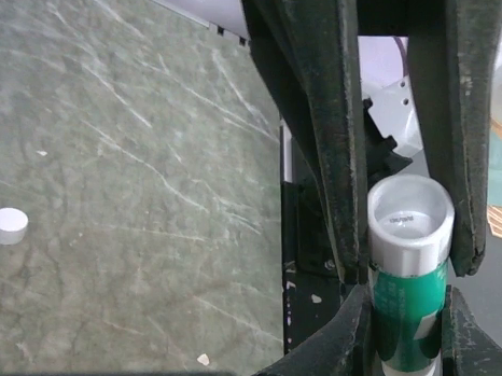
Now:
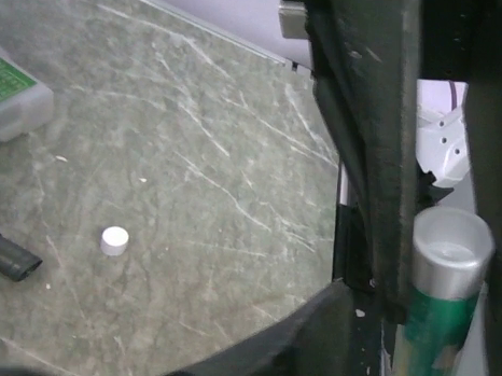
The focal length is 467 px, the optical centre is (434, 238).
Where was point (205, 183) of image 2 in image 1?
[124, 158]
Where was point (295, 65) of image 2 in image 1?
[221, 30]
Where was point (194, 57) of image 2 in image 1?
[98, 12]
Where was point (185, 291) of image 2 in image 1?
[108, 283]
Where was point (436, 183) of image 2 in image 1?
[397, 150]
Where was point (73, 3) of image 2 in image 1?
out of view
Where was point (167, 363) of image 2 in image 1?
[92, 370]
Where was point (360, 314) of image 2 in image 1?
[316, 299]
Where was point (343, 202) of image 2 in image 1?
[287, 179]
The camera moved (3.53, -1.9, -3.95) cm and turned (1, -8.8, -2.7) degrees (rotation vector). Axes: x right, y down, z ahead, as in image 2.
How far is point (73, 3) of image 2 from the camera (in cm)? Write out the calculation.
Same point in image 1: out of view, so can't triangulate
Depth by eye ≈ 51.6 cm
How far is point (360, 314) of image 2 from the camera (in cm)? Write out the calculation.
Same point in image 1: (316, 299)
Lens distortion: small
Corrected for the turn = (316, 299) rotated by (-1, 8.8, 2.7) degrees = (387, 302)
Shift in x = 387 − 360 = 27 px
Pixels from centre = 387 − 434 = -47 px
Depth = (focal length × move right − pixels from centre × move ahead) ÷ shift = (467 × 3.53 − (-47) × (-3.95)) ÷ 27 = (1648.51 − 185.65) ÷ 27 = 1462.86 ÷ 27 = 54.2 cm
